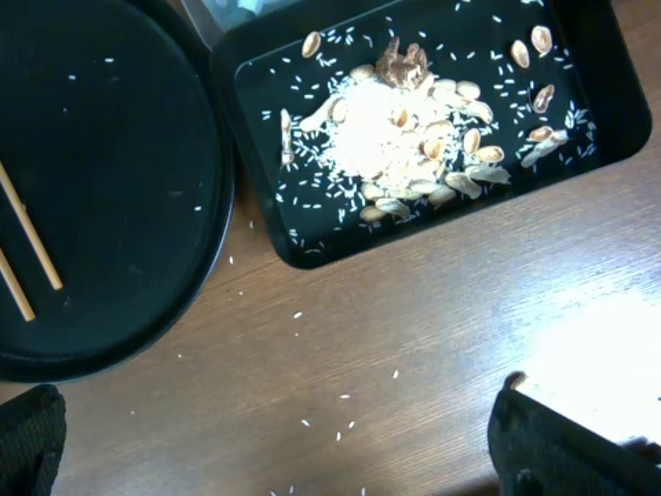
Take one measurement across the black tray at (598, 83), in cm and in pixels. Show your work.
Real size ≈ 27.3 cm
Edges: (242, 158), (617, 26)
Apparent size = sqrt((617 - 242)^2 + (158 - 26)^2) = 398 px
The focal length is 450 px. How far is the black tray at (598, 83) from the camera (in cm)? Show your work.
Distance = focal length * real size / apparent size = 450 * 27.3 / 398 = 30.9 cm
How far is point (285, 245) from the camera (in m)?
0.36
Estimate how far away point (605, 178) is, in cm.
33.8
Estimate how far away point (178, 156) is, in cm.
37.4
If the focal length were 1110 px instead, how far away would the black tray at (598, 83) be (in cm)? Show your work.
Distance = focal length * real size / apparent size = 1110 * 27.3 / 398 = 76.1 cm
